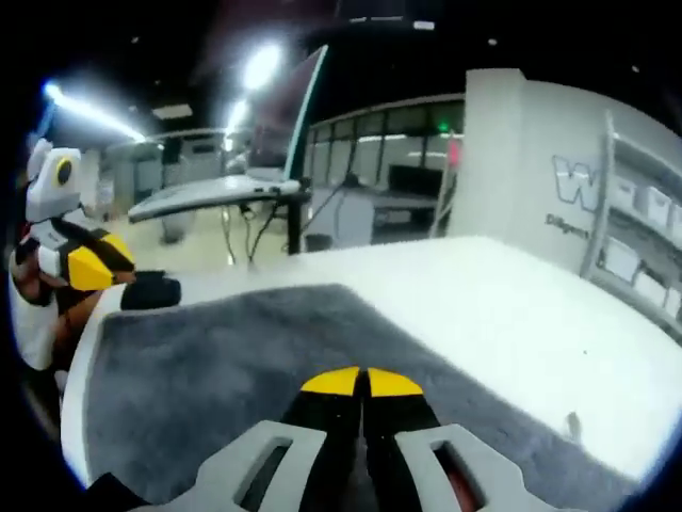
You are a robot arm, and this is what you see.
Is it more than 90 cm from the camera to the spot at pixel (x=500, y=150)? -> yes
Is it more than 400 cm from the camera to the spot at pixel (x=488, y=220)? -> no
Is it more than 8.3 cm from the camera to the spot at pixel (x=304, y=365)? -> yes
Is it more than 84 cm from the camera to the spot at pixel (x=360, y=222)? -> yes
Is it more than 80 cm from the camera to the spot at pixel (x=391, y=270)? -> no
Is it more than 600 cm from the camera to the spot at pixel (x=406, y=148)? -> no
